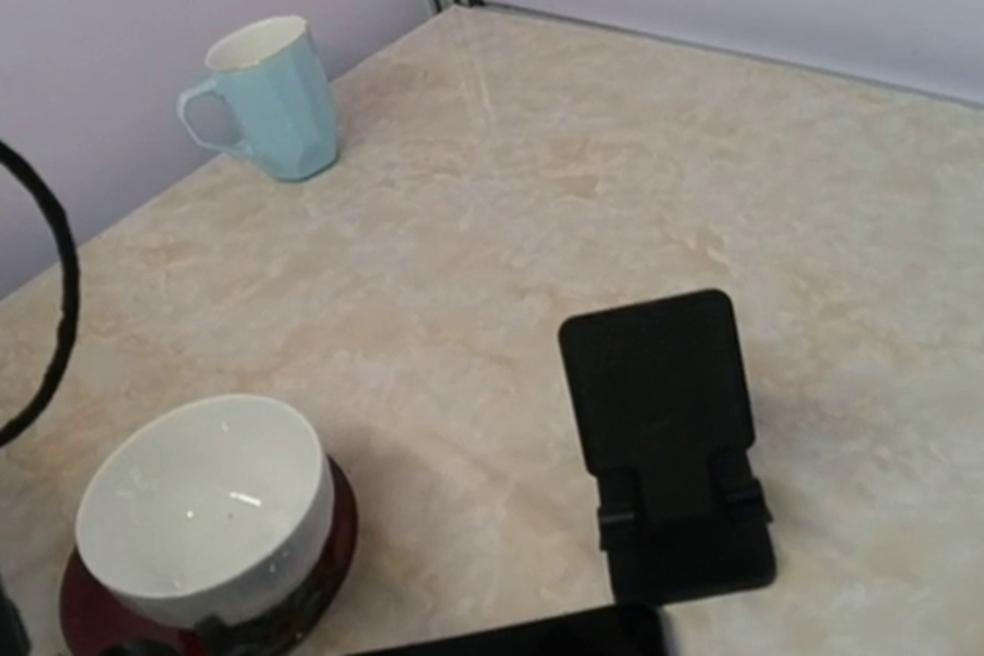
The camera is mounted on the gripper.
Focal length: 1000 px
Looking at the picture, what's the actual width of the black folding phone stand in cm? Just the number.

6.7

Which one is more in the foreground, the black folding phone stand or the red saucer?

black folding phone stand

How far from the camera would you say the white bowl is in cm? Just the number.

48.4

